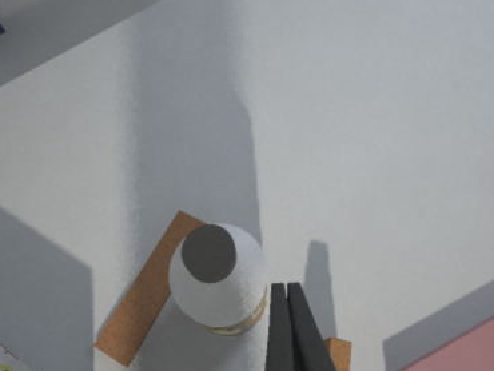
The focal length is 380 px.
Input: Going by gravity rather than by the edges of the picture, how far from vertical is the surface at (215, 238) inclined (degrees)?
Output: about 90 deg
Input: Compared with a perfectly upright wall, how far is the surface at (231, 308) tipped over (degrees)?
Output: about 32 deg
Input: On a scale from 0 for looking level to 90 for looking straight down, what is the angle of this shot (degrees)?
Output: about 65 deg
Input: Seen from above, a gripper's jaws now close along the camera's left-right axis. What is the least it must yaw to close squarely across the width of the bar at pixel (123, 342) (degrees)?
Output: about 32 deg
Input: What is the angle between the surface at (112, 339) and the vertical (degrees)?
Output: about 90 deg
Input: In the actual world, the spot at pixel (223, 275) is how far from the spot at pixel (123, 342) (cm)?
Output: about 17.9 cm
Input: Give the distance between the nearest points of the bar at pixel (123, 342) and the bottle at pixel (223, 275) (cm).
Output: about 1.9 cm
